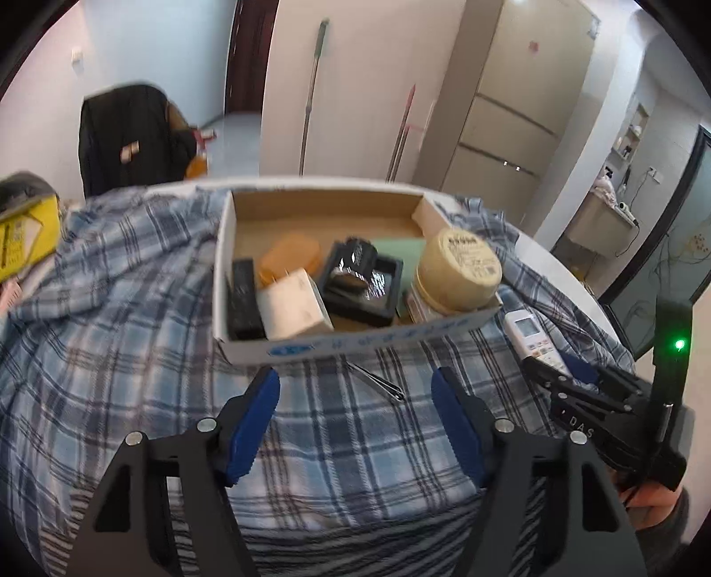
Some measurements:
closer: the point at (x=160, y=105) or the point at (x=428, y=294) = the point at (x=428, y=294)
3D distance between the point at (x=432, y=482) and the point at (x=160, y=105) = 1.496 m
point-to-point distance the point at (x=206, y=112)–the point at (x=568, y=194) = 3.901 m
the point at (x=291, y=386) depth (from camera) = 0.183 m
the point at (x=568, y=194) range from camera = 1.166 m
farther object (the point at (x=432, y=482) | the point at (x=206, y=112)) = the point at (x=206, y=112)
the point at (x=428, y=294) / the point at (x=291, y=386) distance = 0.132 m
